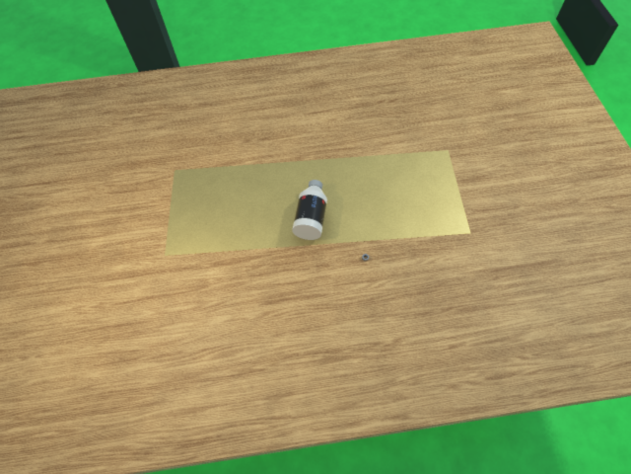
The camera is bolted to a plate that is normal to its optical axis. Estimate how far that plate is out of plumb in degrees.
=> 60
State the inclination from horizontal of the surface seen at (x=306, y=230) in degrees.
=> 89
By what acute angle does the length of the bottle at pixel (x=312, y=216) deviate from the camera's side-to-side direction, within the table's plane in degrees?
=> 81
